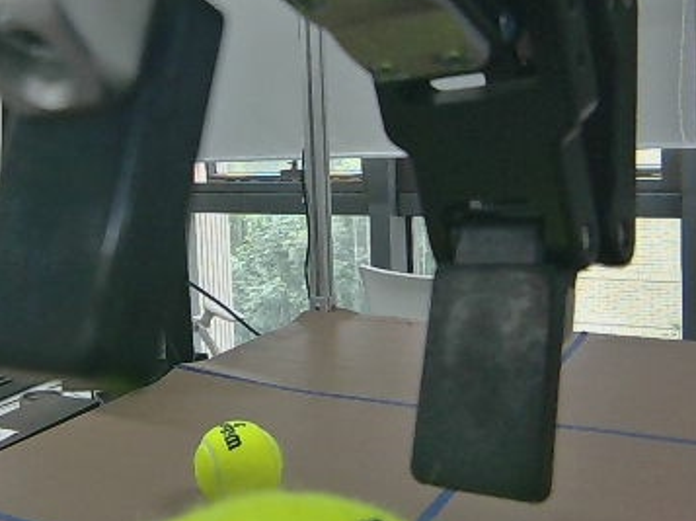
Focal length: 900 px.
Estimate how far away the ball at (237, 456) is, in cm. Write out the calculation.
True span ≈ 6.7 cm
Opposite edges: (193, 466), (279, 448)
Span in pixels = √((279 − 193)² + (466 − 448)²) = 88 px
Distance from the camera = focal length × true span / span in pixels = 900 × 6.7 / 88 = 68.5 cm
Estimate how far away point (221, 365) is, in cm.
111.6
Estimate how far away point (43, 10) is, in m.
0.10
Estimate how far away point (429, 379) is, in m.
0.21
